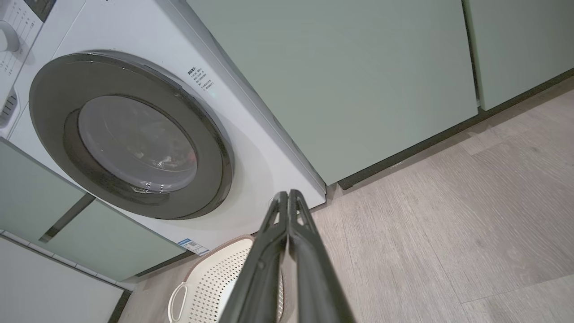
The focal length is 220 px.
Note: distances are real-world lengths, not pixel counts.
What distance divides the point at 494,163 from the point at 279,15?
1.932 feet

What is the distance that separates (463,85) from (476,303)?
0.441 m

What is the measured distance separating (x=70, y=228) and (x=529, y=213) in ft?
4.534

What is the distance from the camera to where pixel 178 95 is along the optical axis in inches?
17.23

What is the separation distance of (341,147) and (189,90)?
390mm

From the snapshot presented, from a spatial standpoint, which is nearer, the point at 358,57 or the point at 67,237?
the point at 358,57

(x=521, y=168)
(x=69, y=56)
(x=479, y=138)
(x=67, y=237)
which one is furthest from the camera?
(x=67, y=237)

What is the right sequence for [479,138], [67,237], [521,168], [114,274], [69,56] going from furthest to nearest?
[114,274]
[67,237]
[479,138]
[521,168]
[69,56]

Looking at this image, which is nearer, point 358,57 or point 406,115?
point 358,57

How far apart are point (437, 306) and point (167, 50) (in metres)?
0.707

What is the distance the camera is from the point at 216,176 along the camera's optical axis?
0.576 m

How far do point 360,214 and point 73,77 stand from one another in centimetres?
75.4

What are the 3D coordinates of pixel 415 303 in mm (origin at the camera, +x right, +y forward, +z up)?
(248, 413, -276)

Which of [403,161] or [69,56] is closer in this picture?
[69,56]

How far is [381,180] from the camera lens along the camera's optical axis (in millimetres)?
664

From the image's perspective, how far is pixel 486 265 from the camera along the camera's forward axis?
387 mm

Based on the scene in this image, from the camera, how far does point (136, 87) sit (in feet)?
1.430

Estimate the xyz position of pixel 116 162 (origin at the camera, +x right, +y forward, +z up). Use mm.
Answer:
(-500, 623, 0)

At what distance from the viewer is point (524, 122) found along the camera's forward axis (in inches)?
20.62

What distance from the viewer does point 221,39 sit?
41.5cm

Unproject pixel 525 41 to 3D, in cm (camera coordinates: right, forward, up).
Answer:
(49.6, 41.9, 25.3)

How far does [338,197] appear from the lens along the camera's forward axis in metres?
0.716

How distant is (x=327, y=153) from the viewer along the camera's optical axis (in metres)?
0.584
